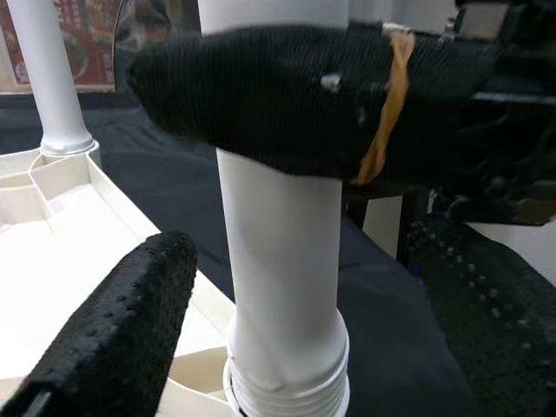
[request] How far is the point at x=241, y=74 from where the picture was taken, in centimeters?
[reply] Its depth is about 6.5 centimeters.
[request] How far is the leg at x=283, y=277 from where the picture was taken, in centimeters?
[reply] Its depth is about 11.6 centimeters.
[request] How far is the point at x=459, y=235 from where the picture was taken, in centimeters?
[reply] Its depth is about 8.3 centimeters.
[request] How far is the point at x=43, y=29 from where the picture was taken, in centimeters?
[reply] Its depth is about 33.5 centimeters.
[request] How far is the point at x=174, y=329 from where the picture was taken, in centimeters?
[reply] Its depth is about 8.1 centimeters.
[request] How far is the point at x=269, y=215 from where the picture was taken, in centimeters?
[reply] Its depth is about 10.6 centimeters.
